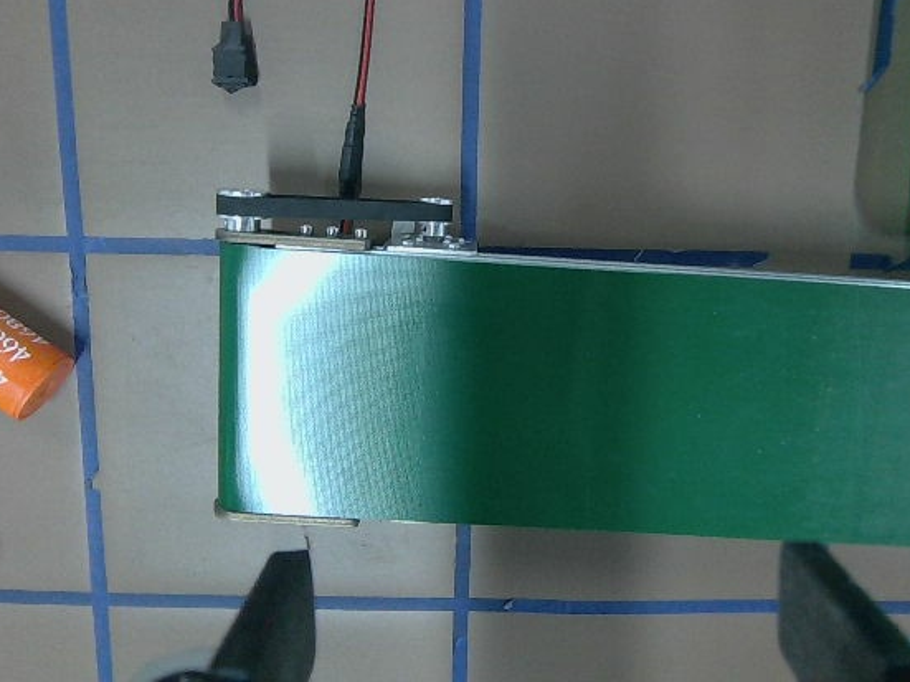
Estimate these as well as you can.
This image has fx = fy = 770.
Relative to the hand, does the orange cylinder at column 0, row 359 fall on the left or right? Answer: Left.
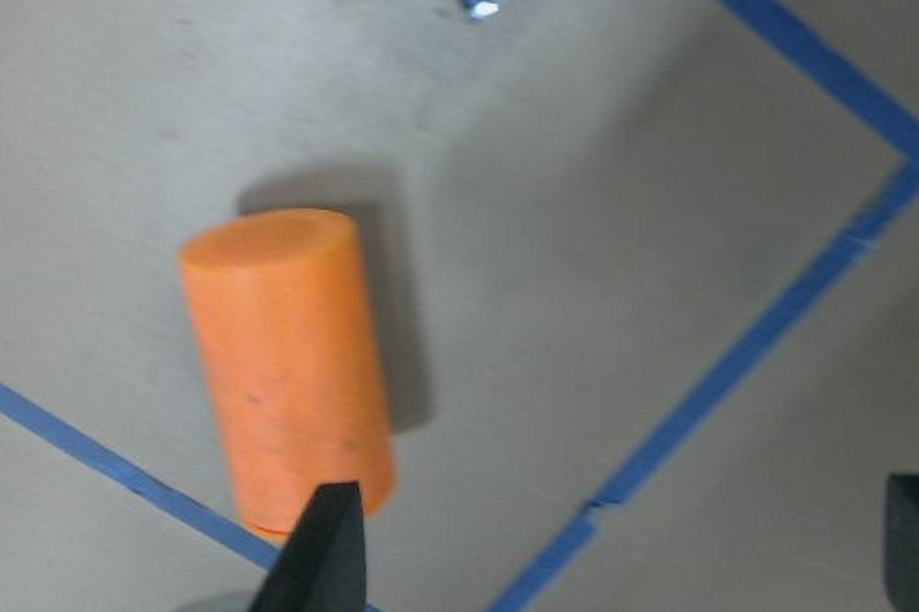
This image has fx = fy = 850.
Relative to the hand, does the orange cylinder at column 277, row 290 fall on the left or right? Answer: Left.
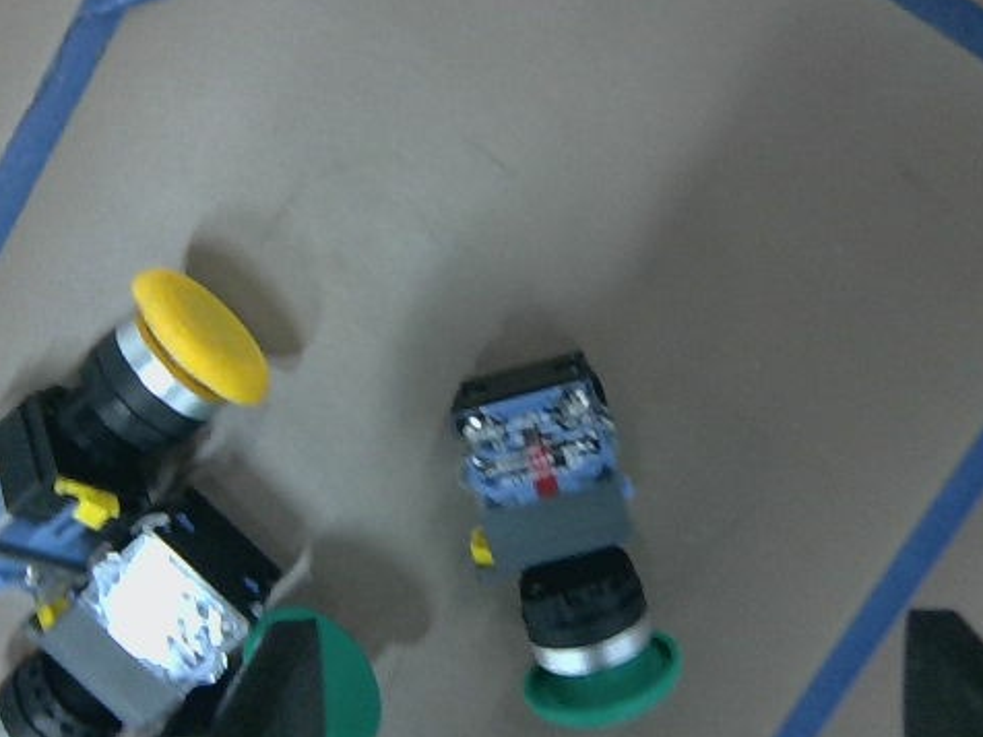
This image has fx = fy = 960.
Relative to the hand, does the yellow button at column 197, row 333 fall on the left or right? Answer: Left.
